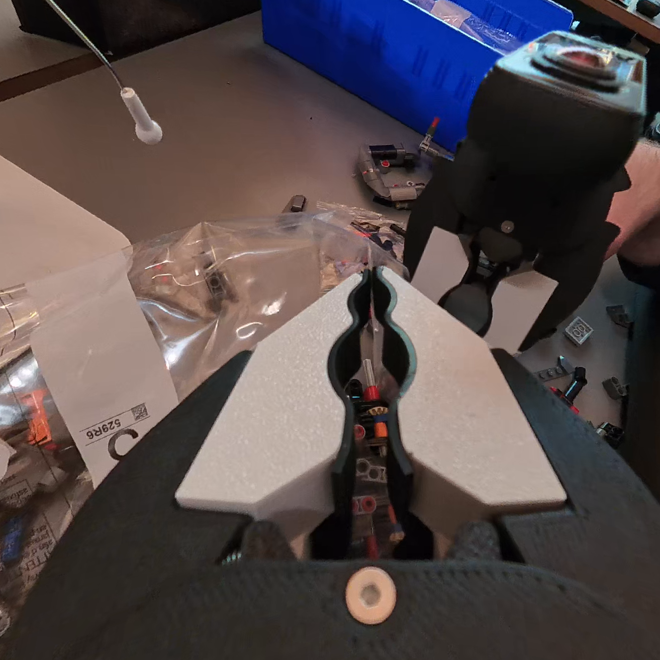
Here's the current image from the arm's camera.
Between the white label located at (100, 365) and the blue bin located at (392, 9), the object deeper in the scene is the blue bin.
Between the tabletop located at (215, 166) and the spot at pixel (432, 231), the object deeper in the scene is the tabletop located at (215, 166).
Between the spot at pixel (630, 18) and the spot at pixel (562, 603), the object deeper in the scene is the spot at pixel (630, 18).
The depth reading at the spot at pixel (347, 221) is 32 centimetres.
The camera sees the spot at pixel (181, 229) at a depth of 28 centimetres.
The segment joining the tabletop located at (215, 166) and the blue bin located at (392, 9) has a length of 21 centimetres.
